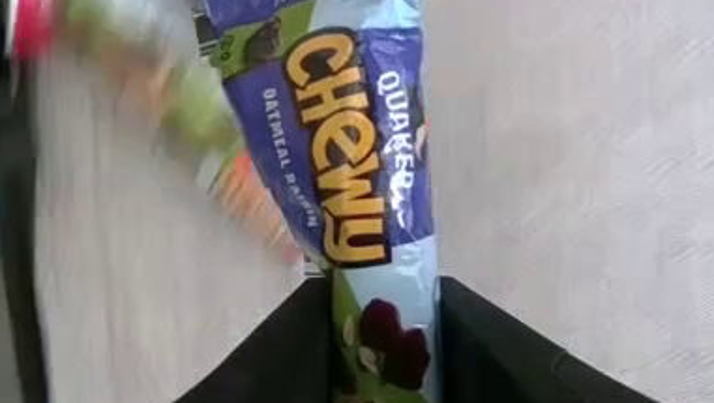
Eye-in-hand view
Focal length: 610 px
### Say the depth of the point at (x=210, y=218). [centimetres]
19.1 centimetres

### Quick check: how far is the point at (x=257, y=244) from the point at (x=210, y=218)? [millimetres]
18 millimetres

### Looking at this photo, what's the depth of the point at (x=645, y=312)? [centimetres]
17.7 centimetres

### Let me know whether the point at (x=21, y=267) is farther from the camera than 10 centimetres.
yes

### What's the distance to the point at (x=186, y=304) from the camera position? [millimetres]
194 millimetres

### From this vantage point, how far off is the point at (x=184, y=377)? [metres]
0.195 metres

